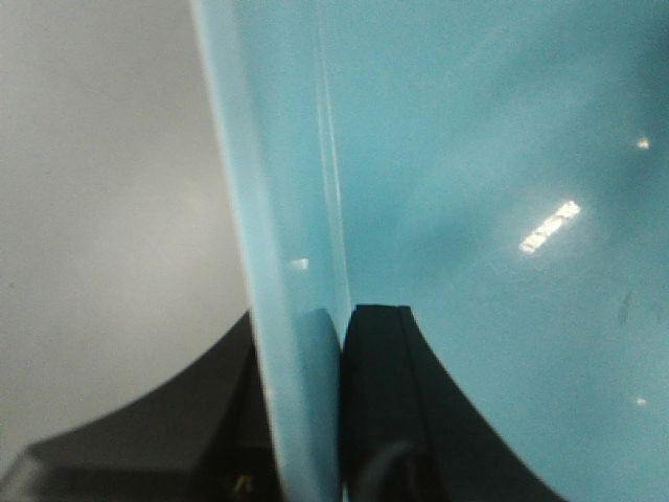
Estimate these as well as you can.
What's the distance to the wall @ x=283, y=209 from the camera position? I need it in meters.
roughly 0.177 m
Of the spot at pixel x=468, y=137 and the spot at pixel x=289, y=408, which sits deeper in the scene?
the spot at pixel x=468, y=137
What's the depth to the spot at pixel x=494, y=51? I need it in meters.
roughly 0.166 m
